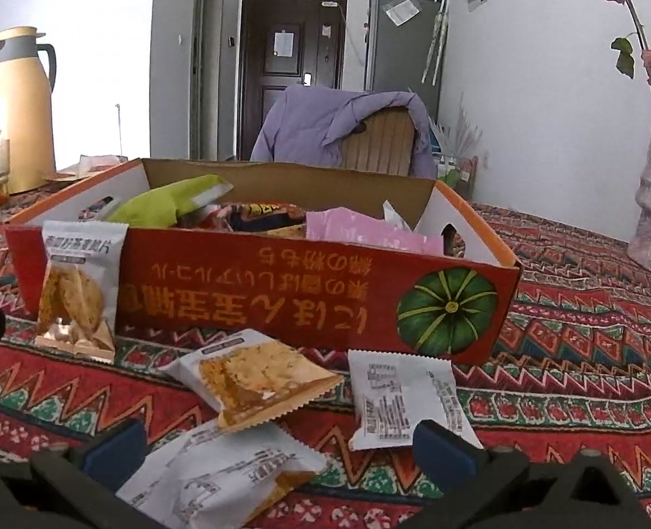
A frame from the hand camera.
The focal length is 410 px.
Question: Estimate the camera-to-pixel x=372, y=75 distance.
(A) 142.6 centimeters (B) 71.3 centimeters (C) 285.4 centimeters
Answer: C

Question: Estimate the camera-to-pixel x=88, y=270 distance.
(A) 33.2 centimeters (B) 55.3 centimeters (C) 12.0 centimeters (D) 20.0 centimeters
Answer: D

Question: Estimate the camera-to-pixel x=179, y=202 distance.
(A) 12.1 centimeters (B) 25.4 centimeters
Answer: B

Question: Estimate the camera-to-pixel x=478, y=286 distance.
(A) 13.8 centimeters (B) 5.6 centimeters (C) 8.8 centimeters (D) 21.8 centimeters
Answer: D

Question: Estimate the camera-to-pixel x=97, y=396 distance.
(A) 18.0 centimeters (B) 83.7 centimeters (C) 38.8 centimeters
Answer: A

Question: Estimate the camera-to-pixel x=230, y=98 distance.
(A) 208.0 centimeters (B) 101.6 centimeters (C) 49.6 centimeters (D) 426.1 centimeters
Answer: D

